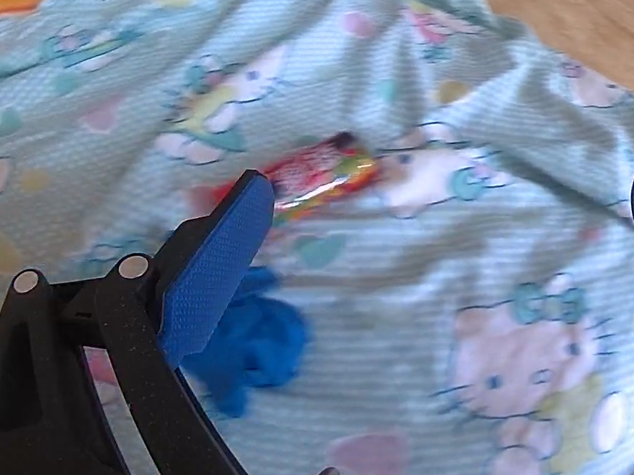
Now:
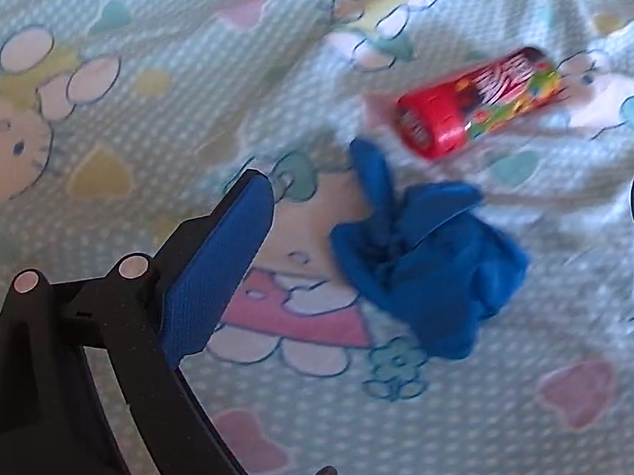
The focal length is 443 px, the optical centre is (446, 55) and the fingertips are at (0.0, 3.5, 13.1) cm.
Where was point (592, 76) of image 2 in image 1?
[411, 154]
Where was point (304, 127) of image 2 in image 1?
[135, 220]
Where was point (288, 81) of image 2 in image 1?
[123, 180]
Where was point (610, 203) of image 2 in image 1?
[417, 282]
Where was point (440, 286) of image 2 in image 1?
[219, 358]
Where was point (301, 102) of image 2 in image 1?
[131, 198]
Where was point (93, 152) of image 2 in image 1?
out of view
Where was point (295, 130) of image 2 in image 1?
[128, 222]
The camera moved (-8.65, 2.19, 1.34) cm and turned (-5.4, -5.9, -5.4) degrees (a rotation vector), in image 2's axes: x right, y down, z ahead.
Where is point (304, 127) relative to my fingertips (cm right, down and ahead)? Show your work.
Same point in image 1: (135, 220)
Lens distortion: too large to triangulate
Depth by eye ~ 18.3 cm
Right of the camera ~ -6.2 cm
Down from the camera ~ 3.1 cm
Offset = (right, down, depth) - fingertips = (-6.2, 3.1, 18.3) - (0.0, 3.5, 13.1) = (-6.2, -0.4, 5.2) cm
If I closed now, would that point be between the fingertips? no
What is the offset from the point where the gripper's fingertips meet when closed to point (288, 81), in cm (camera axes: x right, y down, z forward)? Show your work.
Same point in image 1: (123, 180)
Lens distortion: too large to triangulate
Depth by eye ~ 19.0 cm
Right of the camera ~ -7.1 cm
Down from the camera ~ 1.1 cm
Offset = (right, down, depth) - fingertips = (-7.1, 1.1, 19.0) - (0.0, 3.5, 13.1) = (-7.1, -2.4, 5.9) cm
If I closed now, would that point be between the fingertips? no
